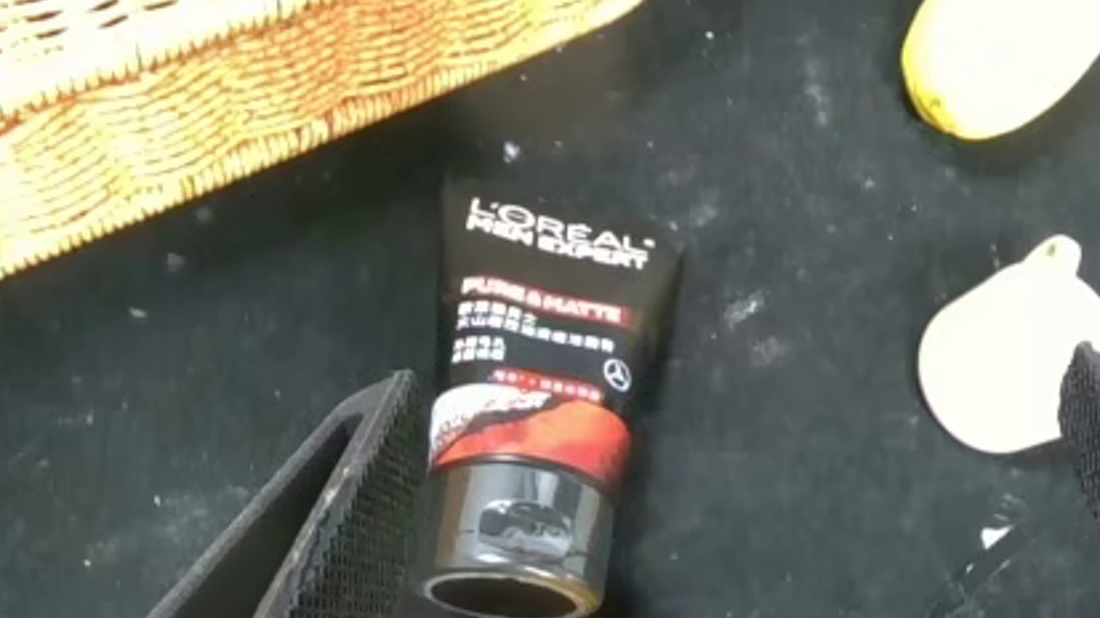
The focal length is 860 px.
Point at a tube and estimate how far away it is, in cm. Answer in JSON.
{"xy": [557, 278], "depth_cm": 24.8}
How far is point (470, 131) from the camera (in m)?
0.270
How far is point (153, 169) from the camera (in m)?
0.222
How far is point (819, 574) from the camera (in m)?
0.270
